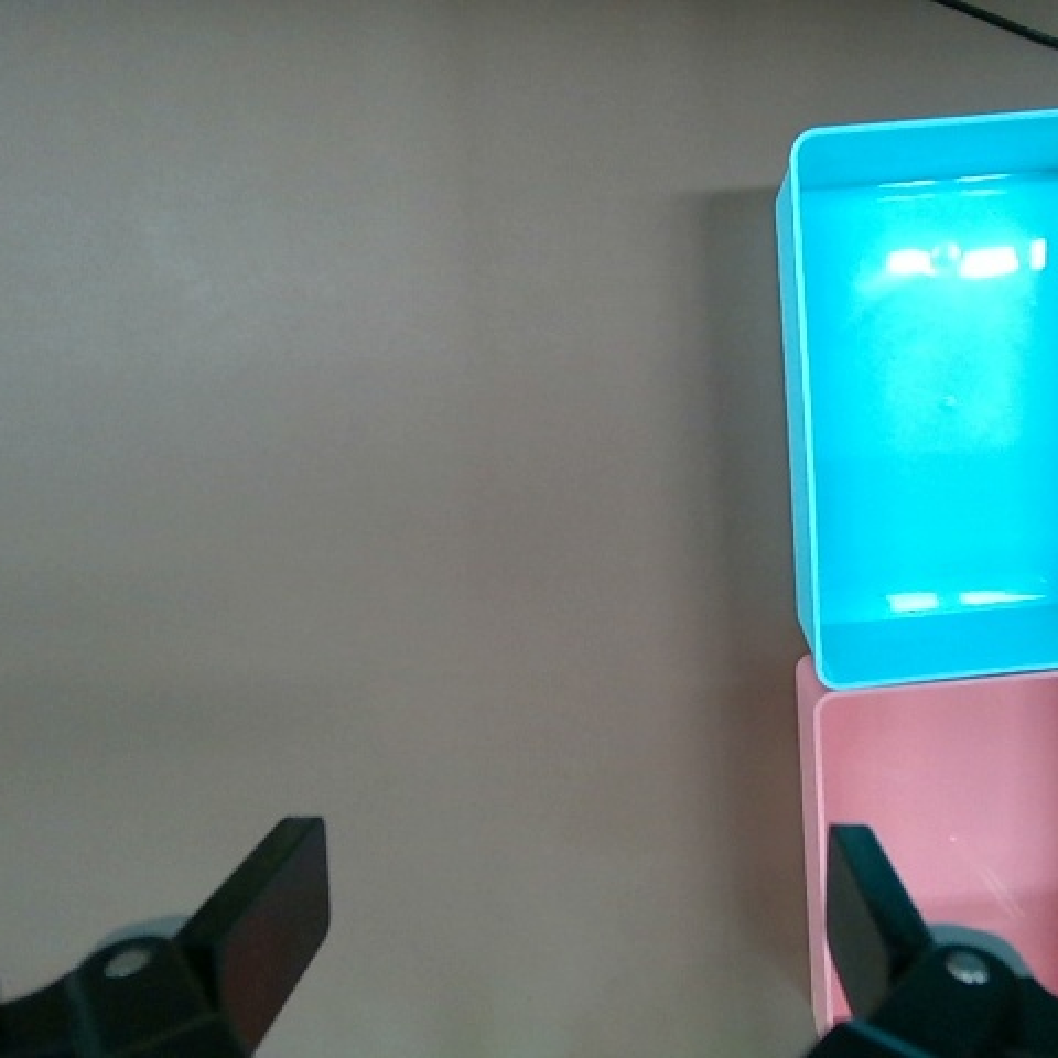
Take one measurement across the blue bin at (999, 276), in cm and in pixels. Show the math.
Physical size: about 31.7 cm
Opposite edges: (997, 116), (1027, 669)
Size in pixels = sqrt((1027 - 997)^2 + (669 - 116)^2) = 554 px
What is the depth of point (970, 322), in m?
0.579
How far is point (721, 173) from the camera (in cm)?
55.9
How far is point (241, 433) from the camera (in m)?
0.577
